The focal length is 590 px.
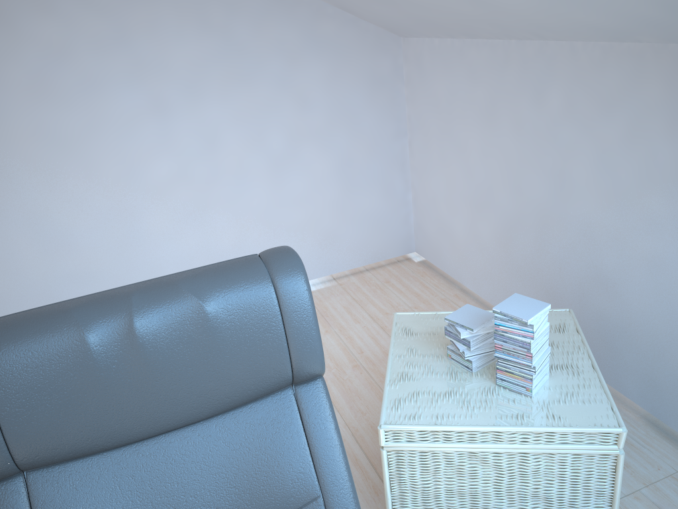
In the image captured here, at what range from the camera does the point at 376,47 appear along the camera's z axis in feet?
11.9

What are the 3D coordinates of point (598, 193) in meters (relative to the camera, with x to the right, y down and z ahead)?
(1.07, -0.25, 2.42)

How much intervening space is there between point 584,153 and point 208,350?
188 cm

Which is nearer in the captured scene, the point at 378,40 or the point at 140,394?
the point at 140,394

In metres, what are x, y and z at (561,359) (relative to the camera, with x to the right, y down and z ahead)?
(0.79, 0.37, 2.08)

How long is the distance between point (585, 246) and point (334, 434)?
5.70 feet

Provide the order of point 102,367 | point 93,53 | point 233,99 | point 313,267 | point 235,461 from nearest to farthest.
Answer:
point 102,367
point 235,461
point 93,53
point 233,99
point 313,267

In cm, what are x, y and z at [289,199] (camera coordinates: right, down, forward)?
(-32, -35, 374)

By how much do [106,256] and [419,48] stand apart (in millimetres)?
2216

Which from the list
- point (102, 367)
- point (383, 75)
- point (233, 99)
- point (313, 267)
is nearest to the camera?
point (102, 367)

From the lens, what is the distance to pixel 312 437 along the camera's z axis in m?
1.28

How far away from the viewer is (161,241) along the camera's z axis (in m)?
3.54

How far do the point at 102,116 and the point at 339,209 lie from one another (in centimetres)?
154

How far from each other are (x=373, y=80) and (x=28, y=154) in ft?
6.67

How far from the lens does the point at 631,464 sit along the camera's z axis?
2266 mm

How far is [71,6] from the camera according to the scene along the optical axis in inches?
117

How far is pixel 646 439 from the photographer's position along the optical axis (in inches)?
93.4

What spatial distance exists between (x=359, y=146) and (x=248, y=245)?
37.7 inches

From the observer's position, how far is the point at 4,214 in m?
3.17

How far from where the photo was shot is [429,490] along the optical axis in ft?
6.42

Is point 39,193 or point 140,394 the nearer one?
point 140,394

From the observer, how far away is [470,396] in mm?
1956
